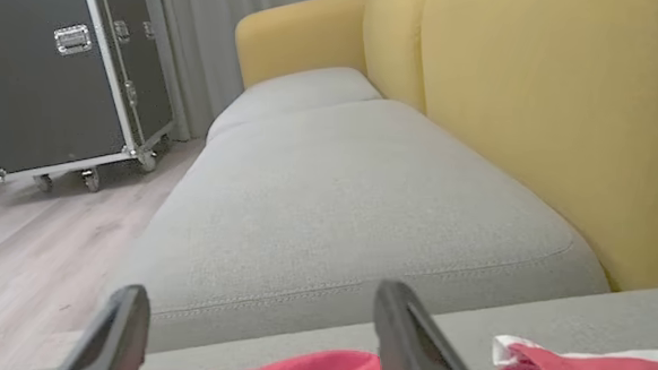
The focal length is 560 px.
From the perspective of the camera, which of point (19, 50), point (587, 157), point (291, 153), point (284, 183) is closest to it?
point (587, 157)

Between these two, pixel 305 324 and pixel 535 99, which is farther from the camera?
pixel 535 99

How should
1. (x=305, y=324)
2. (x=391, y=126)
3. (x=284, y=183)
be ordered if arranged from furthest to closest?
(x=391, y=126) > (x=284, y=183) > (x=305, y=324)

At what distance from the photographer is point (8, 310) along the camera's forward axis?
1.38 m

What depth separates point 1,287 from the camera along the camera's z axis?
5.079ft

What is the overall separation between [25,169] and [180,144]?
1.00m

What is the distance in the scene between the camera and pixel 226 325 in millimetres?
555

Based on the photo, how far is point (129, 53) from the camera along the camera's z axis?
268.6cm

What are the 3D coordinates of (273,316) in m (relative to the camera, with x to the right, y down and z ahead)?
(-0.057, 0.134, 0.556)

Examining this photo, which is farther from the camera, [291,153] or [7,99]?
[7,99]

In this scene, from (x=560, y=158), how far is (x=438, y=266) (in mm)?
243

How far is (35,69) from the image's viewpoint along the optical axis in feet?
7.85

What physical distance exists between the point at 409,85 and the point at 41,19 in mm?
1662

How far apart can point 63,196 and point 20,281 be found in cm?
103.8

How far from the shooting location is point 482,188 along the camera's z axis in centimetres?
72.9

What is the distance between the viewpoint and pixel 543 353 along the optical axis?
0.26 m

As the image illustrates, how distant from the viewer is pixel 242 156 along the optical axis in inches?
41.07

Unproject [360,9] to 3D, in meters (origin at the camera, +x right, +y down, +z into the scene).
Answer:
(0.124, -0.771, 2.643)

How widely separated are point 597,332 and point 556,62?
0.42 metres

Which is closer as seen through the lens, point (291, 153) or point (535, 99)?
point (535, 99)

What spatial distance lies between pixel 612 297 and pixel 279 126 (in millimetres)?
940

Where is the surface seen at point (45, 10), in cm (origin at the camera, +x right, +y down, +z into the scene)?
(-120.7, -74.6, 233.9)

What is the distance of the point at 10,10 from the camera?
91.67 inches
